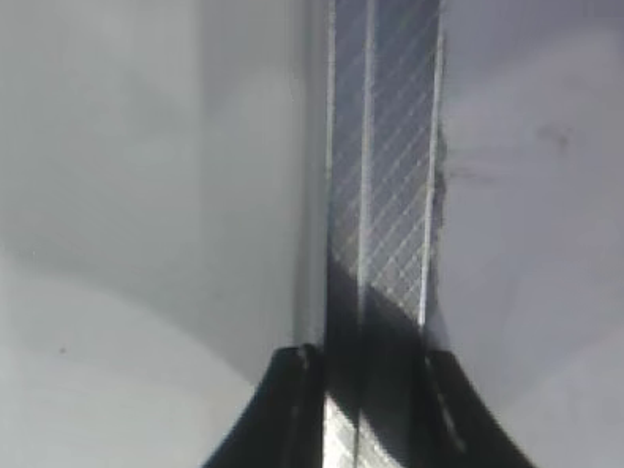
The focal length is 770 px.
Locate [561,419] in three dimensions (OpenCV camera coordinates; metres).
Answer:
(0.039, 0.029, 0.122)

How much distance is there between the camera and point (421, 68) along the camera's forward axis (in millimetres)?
102

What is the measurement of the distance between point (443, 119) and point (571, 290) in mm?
34

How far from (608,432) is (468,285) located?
0.117ft

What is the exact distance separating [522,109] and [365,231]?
27 mm

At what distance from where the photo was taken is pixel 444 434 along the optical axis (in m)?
0.092

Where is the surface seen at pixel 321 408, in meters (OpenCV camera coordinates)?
(0.001, 0.024, 0.107)

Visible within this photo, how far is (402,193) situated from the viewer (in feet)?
0.351

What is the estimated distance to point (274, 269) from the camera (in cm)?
11.3

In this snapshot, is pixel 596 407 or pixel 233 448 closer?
pixel 233 448

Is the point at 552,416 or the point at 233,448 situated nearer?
the point at 233,448

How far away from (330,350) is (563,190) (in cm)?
4.0

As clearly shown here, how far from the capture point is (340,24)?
0.099m

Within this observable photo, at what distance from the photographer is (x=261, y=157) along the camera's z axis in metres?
0.107

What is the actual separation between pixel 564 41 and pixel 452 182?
24 millimetres

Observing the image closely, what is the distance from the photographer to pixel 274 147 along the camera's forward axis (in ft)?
0.348

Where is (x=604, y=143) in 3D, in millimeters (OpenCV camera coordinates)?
(41, -13, 108)

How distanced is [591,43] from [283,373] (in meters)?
0.061

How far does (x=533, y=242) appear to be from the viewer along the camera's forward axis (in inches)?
4.42

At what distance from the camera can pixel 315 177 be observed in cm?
10.6
